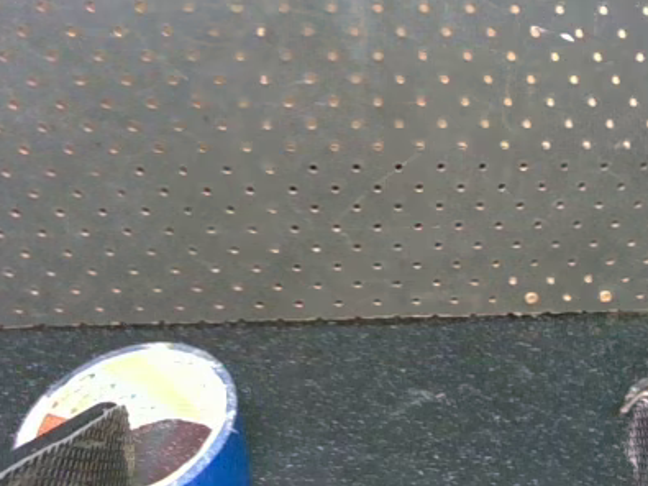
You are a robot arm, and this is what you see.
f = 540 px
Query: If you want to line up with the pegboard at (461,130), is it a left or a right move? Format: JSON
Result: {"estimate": "right"}
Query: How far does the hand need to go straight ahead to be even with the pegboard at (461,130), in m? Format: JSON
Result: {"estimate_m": 0.240}
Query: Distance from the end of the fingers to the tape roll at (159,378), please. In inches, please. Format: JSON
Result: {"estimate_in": 8.0}
